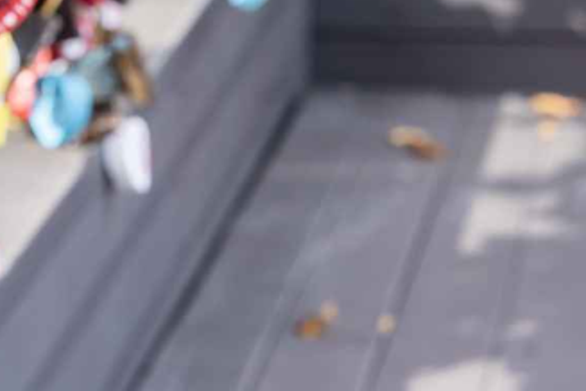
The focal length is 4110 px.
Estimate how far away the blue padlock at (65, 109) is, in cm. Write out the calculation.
Edges: (60, 69), (60, 147)
Real size: about 3.6 cm
Size in pixels = 147 - 69 = 78 px
Distance from the camera = focal length * real size / size in pixels = 4110 * 3.6 / 78 = 189.7 cm
